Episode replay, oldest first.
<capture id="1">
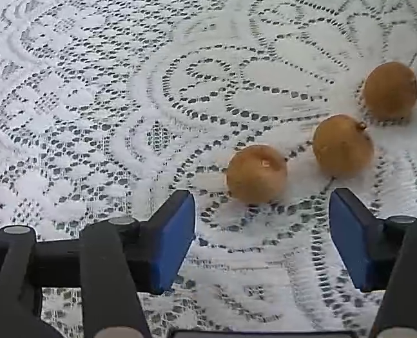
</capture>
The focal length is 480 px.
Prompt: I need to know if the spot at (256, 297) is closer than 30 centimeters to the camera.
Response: yes

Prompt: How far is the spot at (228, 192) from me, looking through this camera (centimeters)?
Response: 21.0

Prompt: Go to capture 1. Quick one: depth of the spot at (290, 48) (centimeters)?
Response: 26.3

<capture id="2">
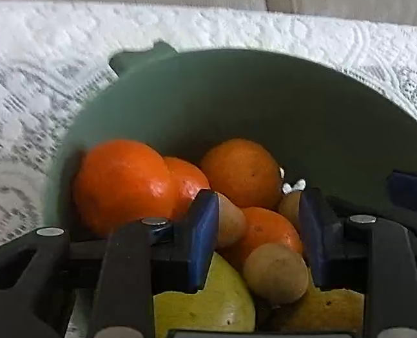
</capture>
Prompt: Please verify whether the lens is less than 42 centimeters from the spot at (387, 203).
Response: yes

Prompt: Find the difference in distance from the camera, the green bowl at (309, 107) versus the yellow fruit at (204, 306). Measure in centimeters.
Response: 8.4

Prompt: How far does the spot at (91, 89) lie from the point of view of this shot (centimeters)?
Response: 31.6

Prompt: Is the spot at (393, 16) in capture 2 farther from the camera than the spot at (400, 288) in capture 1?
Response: yes

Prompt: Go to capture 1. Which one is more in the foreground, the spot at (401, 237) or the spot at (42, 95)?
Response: spot at (401, 237)

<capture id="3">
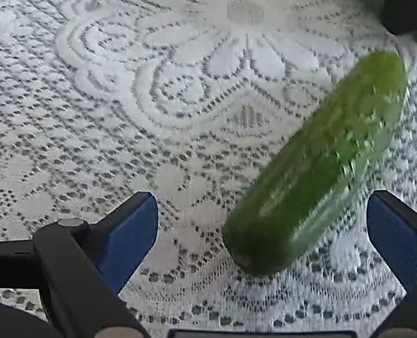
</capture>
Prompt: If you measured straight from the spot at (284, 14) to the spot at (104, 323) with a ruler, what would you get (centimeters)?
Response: 30.4

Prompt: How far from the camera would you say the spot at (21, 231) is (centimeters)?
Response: 20.1

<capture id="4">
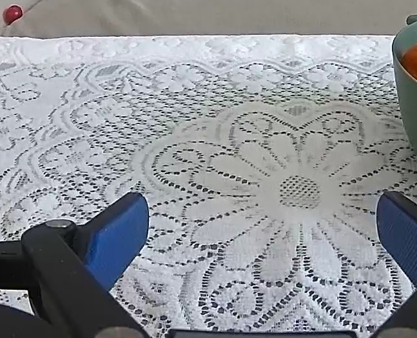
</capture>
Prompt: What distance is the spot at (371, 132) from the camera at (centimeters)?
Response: 37.7

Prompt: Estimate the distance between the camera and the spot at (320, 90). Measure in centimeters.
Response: 43.8

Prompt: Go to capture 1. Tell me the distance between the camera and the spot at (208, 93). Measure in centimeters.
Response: 24.7

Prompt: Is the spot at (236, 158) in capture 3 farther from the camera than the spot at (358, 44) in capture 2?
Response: no

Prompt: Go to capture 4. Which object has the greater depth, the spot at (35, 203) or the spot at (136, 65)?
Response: spot at (136, 65)

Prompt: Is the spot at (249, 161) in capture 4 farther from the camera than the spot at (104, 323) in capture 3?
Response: yes

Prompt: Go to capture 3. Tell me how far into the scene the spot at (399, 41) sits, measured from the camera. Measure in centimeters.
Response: 31.5

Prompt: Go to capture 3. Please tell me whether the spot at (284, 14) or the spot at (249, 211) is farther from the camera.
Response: spot at (284, 14)

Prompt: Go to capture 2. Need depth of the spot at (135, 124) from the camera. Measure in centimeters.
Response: 23.0

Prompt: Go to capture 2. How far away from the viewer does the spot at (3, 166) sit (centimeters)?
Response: 26.4

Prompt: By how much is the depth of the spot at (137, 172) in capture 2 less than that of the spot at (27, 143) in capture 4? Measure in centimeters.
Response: 21.5

